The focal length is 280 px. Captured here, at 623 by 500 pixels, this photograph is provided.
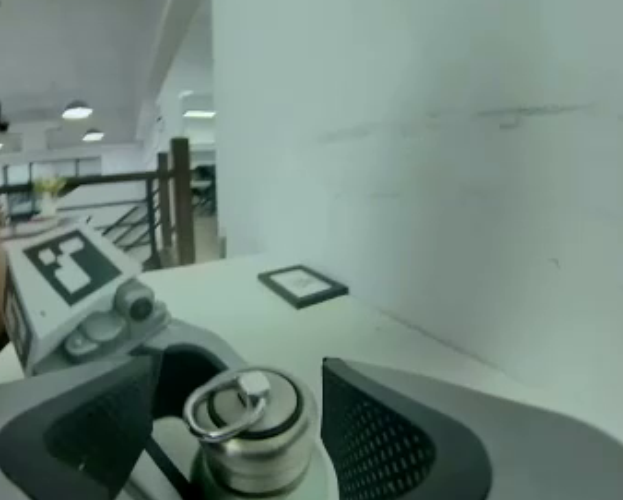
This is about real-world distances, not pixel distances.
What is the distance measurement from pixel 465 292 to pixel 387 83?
312 millimetres

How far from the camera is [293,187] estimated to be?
2.072ft

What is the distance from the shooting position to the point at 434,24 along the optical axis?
0.306m

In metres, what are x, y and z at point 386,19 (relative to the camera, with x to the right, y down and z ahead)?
(0.134, -0.342, 0.355)

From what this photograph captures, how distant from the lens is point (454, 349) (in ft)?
1.258

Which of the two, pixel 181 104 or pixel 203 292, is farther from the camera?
pixel 181 104

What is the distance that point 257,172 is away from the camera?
764 mm

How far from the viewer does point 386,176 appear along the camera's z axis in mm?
432

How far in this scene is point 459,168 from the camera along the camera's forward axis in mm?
339

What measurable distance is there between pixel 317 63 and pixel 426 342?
524 millimetres

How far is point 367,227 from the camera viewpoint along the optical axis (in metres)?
0.482

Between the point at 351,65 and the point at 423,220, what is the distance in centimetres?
28.4

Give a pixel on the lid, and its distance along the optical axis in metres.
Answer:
[247, 430], 0.107 metres

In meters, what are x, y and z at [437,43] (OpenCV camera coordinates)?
(0.180, -0.260, 0.311)

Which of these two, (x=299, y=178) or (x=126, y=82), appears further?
(x=126, y=82)

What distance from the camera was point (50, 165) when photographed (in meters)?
3.573

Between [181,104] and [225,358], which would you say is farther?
[181,104]

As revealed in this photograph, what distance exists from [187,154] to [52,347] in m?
2.219
